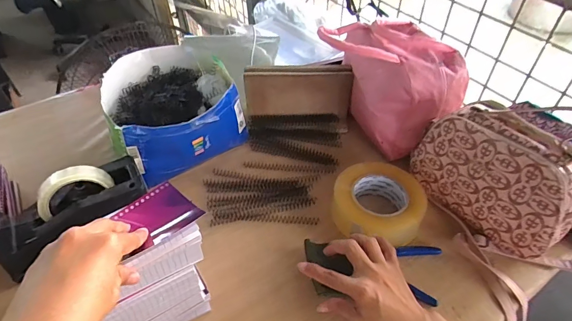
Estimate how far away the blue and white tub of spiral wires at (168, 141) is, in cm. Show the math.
Edges: (113, 143), (235, 84)
Physical span ≈ 24.1 cm
Span in the image = √((235 - 113)² + (143 - 84)²) = 136 px
Focal length ≈ 360 px
Depth = focal length × physical span / span in the image = 360 × 24.1 / 136 = 63.8 cm
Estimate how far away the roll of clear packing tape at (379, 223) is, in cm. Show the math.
Edges: (332, 204), (427, 204)
Physical span ≈ 14.3 cm
Span in the image = 427 - 332 = 95 px
Depth = focal length × physical span / span in the image = 360 × 14.3 / 95 = 54.2 cm
